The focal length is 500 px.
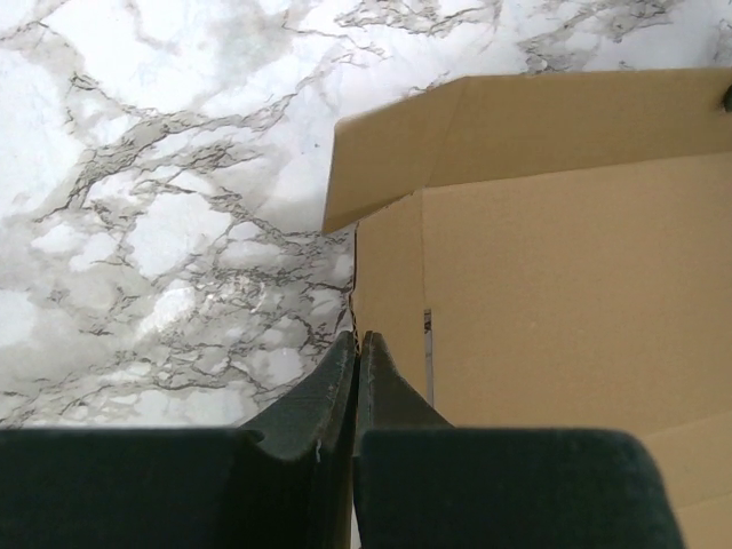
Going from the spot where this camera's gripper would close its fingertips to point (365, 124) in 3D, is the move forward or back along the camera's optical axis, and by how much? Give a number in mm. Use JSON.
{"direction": "forward", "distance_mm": 36}

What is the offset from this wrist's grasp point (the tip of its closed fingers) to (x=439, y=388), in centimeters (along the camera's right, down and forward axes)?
(4.0, 3.9, 10.7)

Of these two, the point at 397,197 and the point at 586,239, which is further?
the point at 586,239

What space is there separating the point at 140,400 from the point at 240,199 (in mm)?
127

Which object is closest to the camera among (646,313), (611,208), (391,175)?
(391,175)

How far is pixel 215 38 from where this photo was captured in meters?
0.289

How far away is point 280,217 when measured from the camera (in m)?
0.293

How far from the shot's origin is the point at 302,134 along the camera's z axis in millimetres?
296

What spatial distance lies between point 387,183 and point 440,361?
9.7 cm

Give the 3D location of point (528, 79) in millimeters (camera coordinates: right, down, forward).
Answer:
(66, -79, 199)

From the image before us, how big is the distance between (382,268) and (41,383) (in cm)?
20.3

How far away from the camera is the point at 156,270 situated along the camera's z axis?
283mm

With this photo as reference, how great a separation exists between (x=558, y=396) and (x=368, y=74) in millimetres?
220

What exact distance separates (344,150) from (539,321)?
14.4 centimetres

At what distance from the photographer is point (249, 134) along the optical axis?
0.956ft

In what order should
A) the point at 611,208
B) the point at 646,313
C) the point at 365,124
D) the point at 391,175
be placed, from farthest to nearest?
the point at 646,313, the point at 611,208, the point at 391,175, the point at 365,124

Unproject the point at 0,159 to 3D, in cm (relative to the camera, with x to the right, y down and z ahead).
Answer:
(-19.6, -6.2, 27.2)

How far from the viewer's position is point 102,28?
0.280 meters

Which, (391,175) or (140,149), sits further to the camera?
(140,149)

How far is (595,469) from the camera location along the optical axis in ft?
0.104

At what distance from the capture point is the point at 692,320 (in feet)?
0.944

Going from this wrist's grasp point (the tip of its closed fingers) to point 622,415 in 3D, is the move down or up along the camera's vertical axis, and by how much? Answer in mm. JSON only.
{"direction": "down", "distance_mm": 65}

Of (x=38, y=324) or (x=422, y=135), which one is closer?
(x=422, y=135)

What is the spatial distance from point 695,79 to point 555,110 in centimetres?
7.1

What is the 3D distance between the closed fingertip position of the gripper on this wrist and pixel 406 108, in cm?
9.5

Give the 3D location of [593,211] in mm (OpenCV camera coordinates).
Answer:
(118, -33, 253)

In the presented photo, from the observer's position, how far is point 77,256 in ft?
0.910
